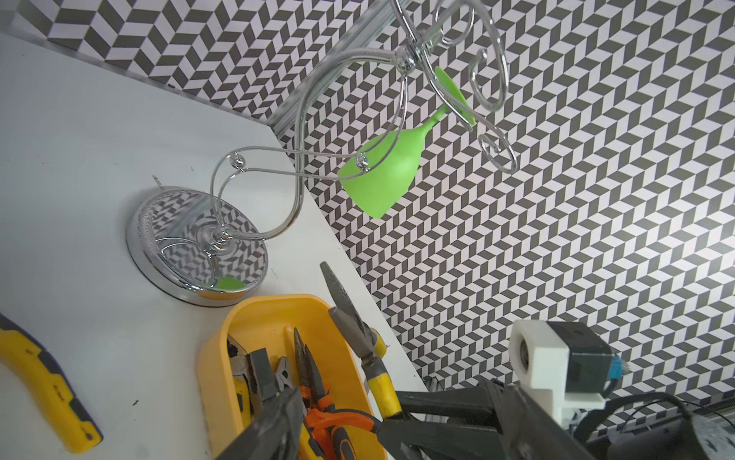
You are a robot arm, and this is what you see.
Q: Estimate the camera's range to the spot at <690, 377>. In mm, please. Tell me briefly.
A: The spot at <690, 377> sits 545 millimetres from the camera.
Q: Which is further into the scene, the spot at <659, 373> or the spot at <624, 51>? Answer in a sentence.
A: For the spot at <659, 373> versus the spot at <624, 51>, the deeper object is the spot at <659, 373>.
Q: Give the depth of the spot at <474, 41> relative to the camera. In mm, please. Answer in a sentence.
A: Measured from the camera, the spot at <474, 41> is 519 millimetres away.
